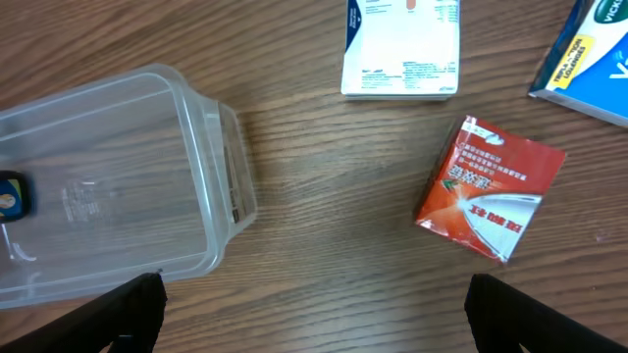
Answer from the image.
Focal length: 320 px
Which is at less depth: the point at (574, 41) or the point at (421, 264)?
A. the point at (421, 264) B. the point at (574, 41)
B
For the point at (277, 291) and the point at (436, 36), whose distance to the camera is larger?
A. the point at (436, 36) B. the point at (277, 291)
B
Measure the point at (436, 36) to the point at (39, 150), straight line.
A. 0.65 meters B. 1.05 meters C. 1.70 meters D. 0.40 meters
D
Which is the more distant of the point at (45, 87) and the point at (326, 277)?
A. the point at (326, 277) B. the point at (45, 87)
B
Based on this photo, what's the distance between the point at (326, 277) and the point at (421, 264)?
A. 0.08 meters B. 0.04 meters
A
